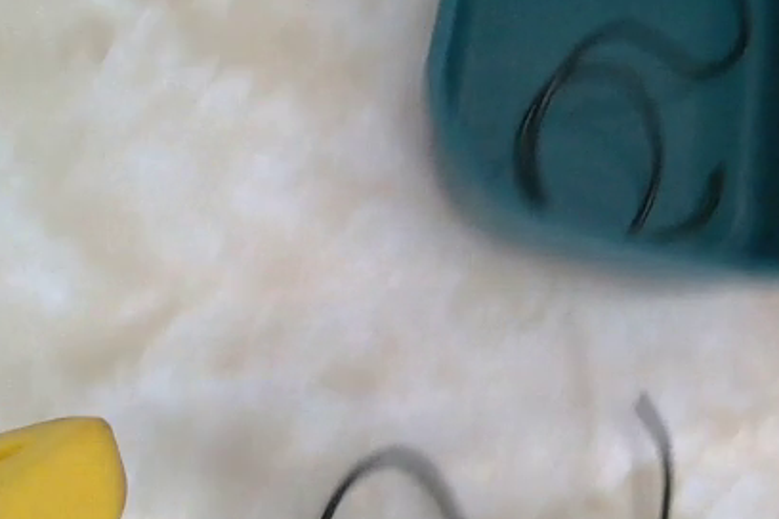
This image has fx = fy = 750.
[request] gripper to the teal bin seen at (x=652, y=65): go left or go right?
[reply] right
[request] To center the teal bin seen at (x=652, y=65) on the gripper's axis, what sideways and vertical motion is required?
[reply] right 69 mm / down 26 mm
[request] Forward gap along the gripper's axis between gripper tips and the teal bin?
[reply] 254 mm
